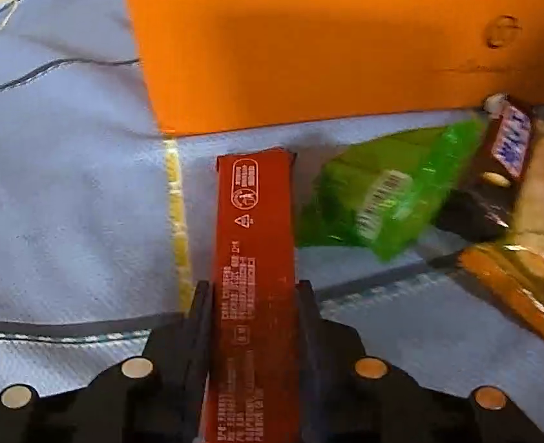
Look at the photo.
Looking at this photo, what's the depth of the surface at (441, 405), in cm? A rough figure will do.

7 centimetres

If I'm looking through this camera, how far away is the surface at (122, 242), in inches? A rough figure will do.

6 inches

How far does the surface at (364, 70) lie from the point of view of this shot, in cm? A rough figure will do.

16 centimetres

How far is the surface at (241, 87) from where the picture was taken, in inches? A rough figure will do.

6 inches

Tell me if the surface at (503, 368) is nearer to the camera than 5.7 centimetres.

No

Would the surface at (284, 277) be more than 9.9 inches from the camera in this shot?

No

